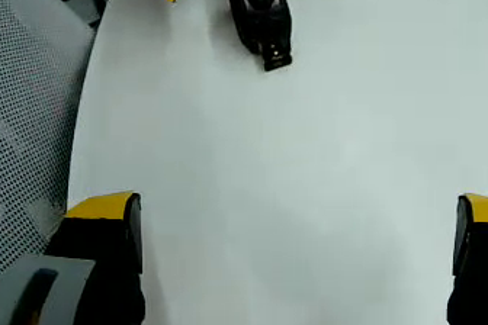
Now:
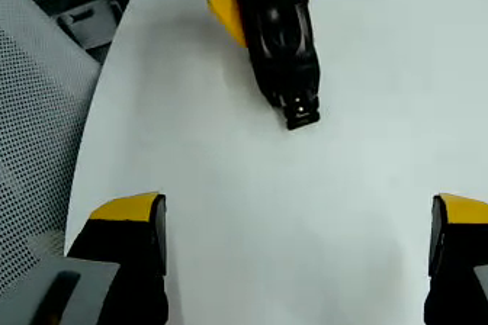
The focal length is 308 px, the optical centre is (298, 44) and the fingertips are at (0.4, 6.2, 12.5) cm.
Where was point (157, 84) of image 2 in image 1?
[149, 45]
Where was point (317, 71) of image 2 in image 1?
[289, 22]
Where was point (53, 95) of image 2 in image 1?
[53, 59]
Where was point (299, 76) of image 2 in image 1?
[274, 25]
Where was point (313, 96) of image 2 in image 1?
[286, 42]
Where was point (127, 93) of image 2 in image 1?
[120, 57]
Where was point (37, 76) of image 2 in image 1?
[38, 43]
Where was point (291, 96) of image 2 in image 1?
[267, 43]
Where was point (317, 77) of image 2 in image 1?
[289, 26]
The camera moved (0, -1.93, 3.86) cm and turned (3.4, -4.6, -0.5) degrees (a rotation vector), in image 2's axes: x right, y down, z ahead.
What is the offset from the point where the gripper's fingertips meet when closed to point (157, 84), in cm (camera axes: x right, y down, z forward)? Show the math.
In image 1: (149, 45)
Lens distortion: too large to triangulate
Depth: about 25.0 cm
Right of the camera: about -12.5 cm
Down from the camera: about 3.6 cm
From the fingertips = (right, down, depth) - fingertips = (-12.5, 3.6, 25.0) - (0.4, 6.2, 12.5) = (-12.9, -2.6, 12.5) cm
Would closing now pinch that exact spot? no
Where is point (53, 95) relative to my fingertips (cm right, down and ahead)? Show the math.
In image 1: (53, 59)
Lens distortion: significant, but it mostly cancels in the depth
Corrected for the turn = (53, 59) rotated by (-3.4, 4.6, 0.5) degrees = (90, 74)
Disparity in x = 90 - 53 = 37 px
Pixels from centre = 90 - 298 = -208 px
Depth = (focal length * move right - pixels from centre * move ahead) / disparity = (308 * 0 - (-208) * 3.86) / 37 = (0 - (-802.88)) / 37 = 802.88 / 37 = 21.7 cm
Right of the camera: about -22.9 cm
Down from the camera: about 4.7 cm
From the fingertips = (right, down, depth) - fingertips = (-22.9, 4.7, 21.7) - (0.4, 6.2, 12.5) = (-23.3, -1.5, 9.2) cm
Would closing now pinch that exact spot? no
